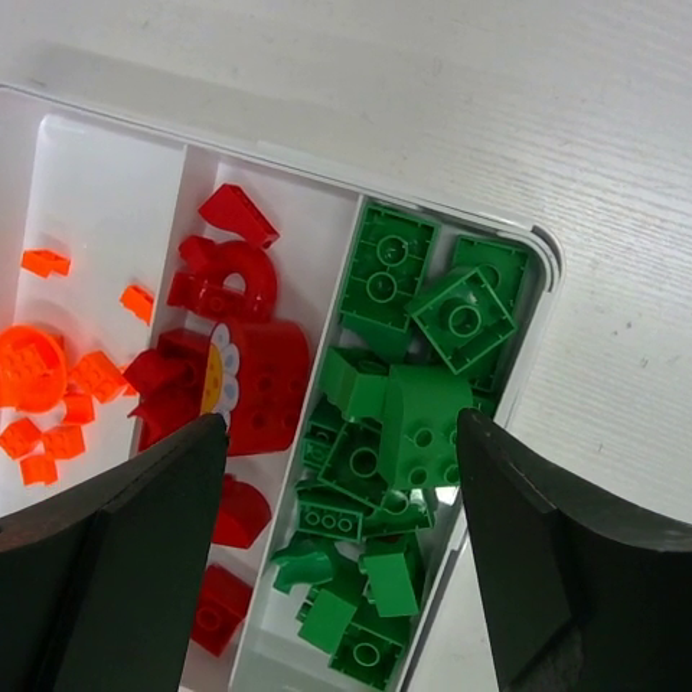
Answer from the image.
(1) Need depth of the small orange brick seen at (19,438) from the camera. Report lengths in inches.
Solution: 12.3
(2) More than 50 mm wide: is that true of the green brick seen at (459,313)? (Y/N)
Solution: N
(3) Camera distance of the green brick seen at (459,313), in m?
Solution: 0.229
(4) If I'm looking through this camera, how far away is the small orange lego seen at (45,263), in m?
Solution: 0.287
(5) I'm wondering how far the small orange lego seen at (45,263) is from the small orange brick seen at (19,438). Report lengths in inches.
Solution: 4.0
